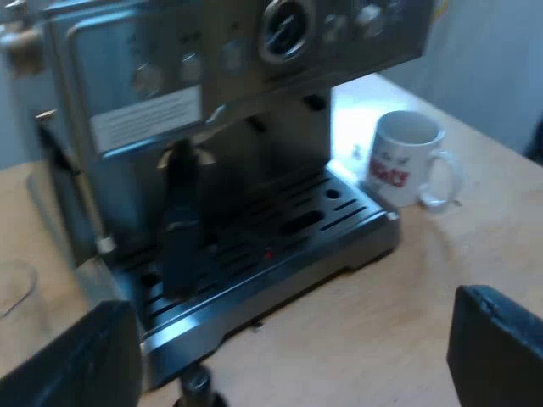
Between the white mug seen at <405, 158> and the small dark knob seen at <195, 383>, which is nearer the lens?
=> the small dark knob
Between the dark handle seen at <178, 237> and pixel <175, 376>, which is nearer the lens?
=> the dark handle seen at <178, 237>
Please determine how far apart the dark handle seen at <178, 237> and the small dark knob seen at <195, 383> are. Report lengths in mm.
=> 127 millimeters
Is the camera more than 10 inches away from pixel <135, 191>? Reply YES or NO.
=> YES
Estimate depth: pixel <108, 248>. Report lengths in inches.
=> 18.2 inches
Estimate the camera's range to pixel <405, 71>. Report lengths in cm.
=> 167.0 centimeters
